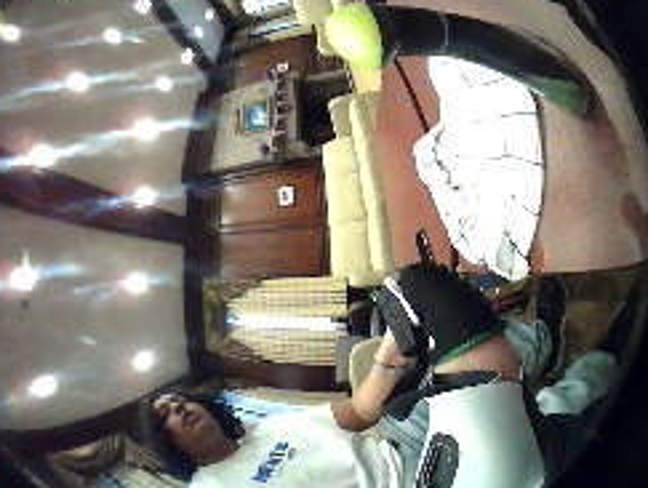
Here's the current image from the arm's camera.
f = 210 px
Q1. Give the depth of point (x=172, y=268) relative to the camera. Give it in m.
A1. 3.60

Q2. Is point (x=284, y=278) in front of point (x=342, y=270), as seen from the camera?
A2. No.

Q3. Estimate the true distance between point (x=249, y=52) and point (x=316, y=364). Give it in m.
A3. 8.11

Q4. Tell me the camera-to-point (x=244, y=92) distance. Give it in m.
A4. 4.02

